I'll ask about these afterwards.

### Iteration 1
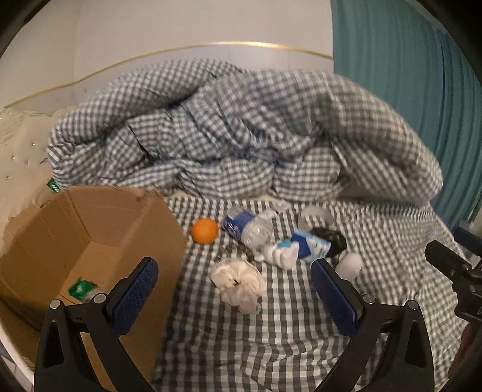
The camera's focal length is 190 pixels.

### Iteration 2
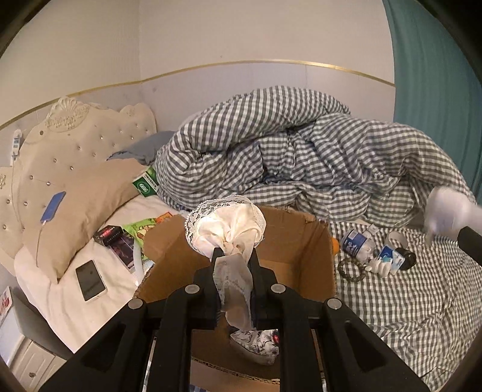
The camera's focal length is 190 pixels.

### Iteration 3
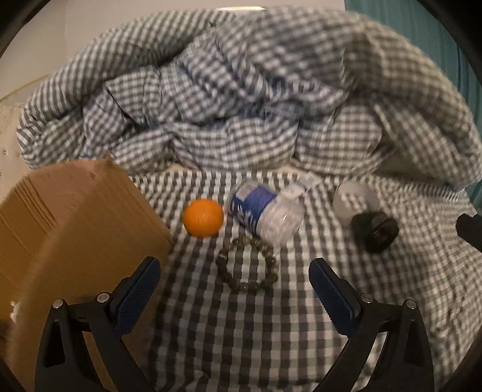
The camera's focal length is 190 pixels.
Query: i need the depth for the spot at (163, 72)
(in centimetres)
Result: It's 29.5 cm away.
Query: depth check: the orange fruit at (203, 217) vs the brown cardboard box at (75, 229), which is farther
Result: Probably the orange fruit.
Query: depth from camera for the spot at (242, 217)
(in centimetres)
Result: Roughly 23.5 cm from the viewpoint.
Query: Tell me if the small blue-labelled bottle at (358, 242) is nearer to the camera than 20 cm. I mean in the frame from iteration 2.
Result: No
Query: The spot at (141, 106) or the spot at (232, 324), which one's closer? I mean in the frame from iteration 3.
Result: The spot at (232, 324) is in front.
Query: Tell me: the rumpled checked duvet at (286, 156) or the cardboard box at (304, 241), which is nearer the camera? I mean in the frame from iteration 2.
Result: The cardboard box sits closer.
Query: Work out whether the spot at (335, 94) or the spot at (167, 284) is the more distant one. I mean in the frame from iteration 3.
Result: The spot at (335, 94) is the more distant one.
